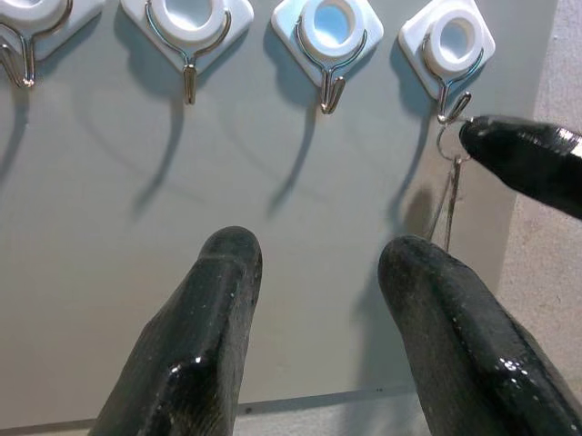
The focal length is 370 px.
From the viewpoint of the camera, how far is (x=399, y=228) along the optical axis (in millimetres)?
199

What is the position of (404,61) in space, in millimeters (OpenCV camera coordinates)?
(53, -77, 178)

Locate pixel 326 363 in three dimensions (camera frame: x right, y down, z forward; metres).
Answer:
(0.018, 0.084, 0.211)

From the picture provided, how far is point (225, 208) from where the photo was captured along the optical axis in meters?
0.18

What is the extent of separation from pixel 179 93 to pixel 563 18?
0.20 metres

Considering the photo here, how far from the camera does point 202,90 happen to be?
0.16 m

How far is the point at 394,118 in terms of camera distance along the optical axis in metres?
0.18

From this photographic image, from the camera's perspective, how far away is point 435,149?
19.3cm

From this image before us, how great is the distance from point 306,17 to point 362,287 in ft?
0.45

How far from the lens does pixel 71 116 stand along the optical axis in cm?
15.2

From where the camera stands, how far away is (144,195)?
16.6 cm

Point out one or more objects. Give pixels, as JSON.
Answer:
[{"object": "key ring", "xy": [447, 138]}]

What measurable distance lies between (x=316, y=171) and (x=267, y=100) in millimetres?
41

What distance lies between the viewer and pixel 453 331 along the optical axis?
0.208 feet

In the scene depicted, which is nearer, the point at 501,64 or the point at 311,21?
the point at 311,21

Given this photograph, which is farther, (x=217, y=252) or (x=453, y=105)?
(x=453, y=105)

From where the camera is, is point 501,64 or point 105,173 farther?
point 501,64

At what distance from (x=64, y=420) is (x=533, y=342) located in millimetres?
213
